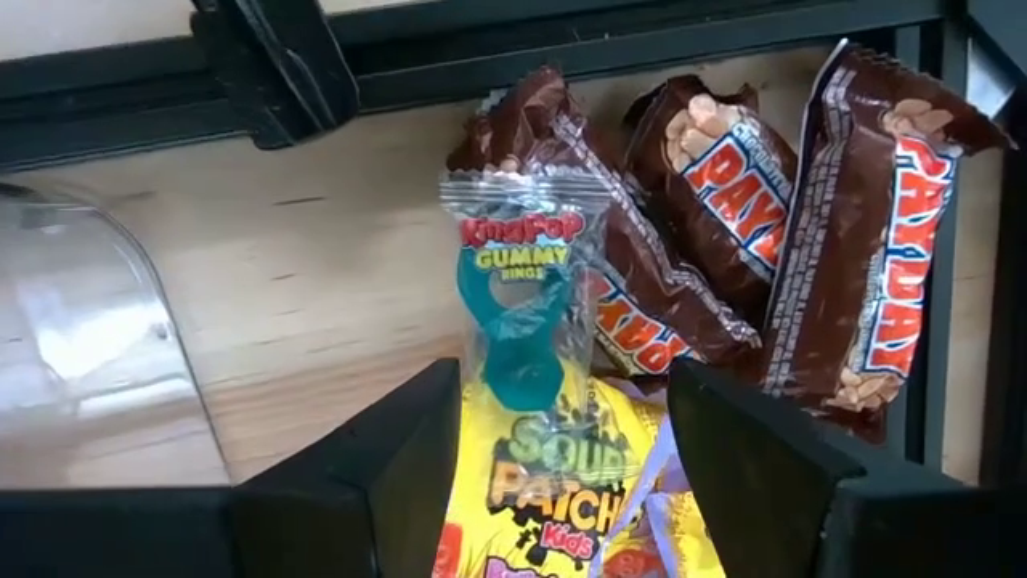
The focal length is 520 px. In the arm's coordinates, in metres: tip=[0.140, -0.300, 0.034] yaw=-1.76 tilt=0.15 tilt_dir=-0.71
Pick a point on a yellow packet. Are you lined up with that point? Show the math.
Yellow packet: at (546, 472)
Spot straight below the gripper: (563, 354)
Gap right in the picture ≈ -0.003 m
Gap up in the picture ≈ -0.034 m
Picture right, in the arm's axes = (cos(yaw), sin(yaw)) = (cos(-1.76), sin(-1.76)) = (-0.188, -0.982)
Picture up, in the arm's axes = (-sin(yaw), cos(yaw)) = (0.982, -0.188)
Move = gap right × picture right + gap up × picture up = -0.003 × (-0.188, -0.982) + (-0.034) × (0.982, -0.188) = (-0.033, 0.009) m
Target = tip + move = (0.140, -0.300) + (-0.033, 0.009) = (0.107, -0.291) m
Length of the move = √((-0.033)² + 0.009²) = 0.034 m
Lined up (within 0.02 m)? 0.034 ≥ 0.02, so no
